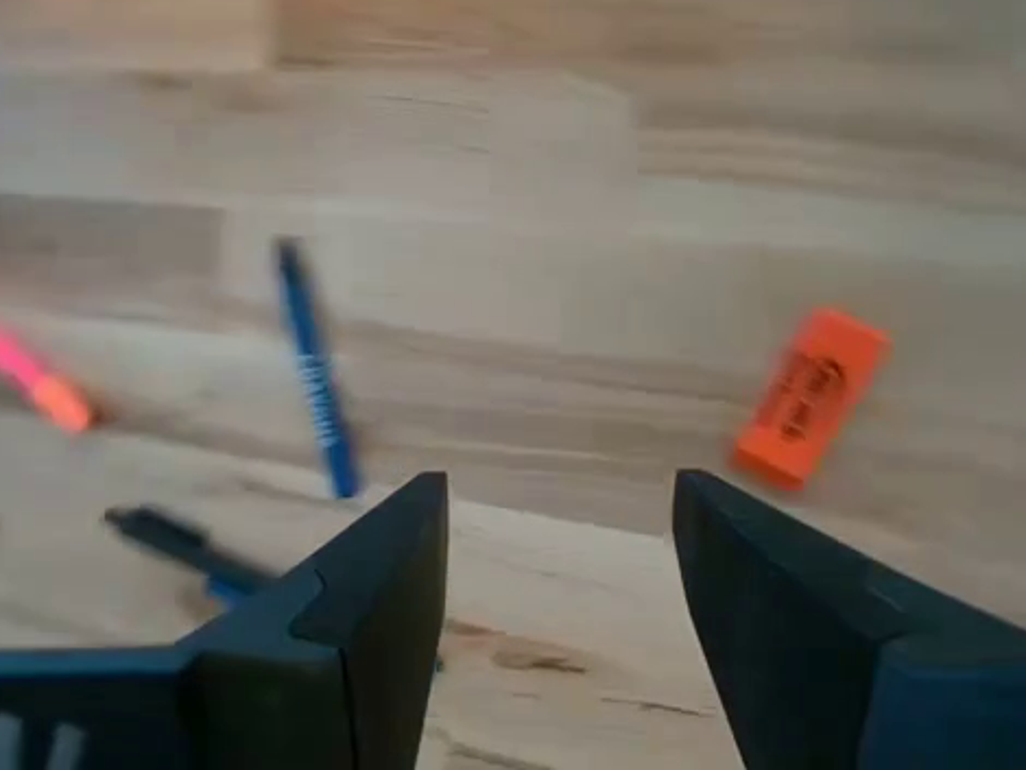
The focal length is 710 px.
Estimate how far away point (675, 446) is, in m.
0.205
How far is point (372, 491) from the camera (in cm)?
24.1
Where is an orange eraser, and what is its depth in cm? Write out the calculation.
Position in the image: (834, 354)
Endpoints: (766, 476), (854, 320)
Apparent size = √((854 − 766)² + (476 − 320)²) = 179 px
Actual size ≈ 4.7 cm
Depth = focal length × actual size / apparent size = 710 × 4.7 / 179 = 18.6 cm
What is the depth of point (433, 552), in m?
0.087
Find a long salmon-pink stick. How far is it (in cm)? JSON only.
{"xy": [60, 400], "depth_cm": 26.8}
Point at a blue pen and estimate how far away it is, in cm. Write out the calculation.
Position in the image: (311, 358)
Endpoints: (279, 238), (348, 495)
Apparent size = √((348 − 279)² + (495 − 238)²) = 266 px
Actual size ≈ 8.9 cm
Depth = focal length × actual size / apparent size = 710 × 8.9 / 266 = 23.8 cm
